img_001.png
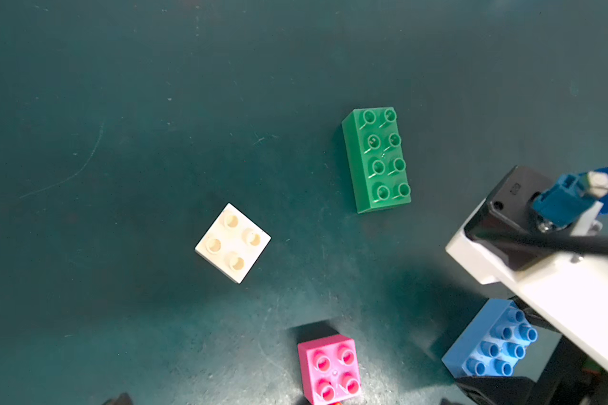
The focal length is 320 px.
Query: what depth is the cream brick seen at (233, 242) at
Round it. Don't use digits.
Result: eighteen centimetres
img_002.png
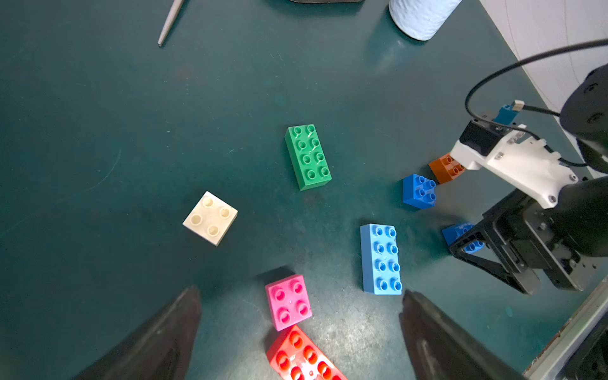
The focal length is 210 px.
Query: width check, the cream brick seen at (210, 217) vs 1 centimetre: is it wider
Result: yep
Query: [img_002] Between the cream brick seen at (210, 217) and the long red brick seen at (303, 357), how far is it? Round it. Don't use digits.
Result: thirteen centimetres
